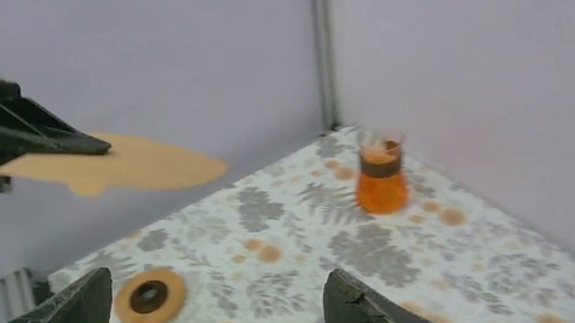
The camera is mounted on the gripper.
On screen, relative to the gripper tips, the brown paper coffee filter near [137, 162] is higher.
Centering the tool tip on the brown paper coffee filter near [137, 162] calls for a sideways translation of 0.049 m left.
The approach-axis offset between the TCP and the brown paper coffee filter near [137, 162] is 0.132 m.
